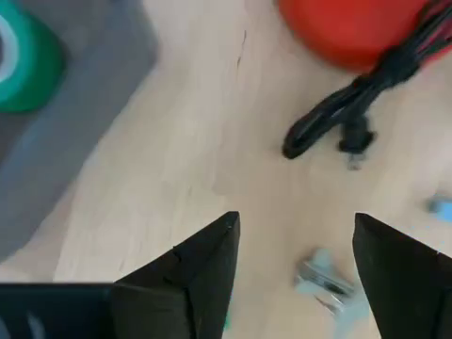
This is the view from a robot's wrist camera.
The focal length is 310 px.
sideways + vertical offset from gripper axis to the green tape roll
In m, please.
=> left 0.137 and up 0.043
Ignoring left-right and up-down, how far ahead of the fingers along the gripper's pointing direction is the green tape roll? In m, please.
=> 0.060
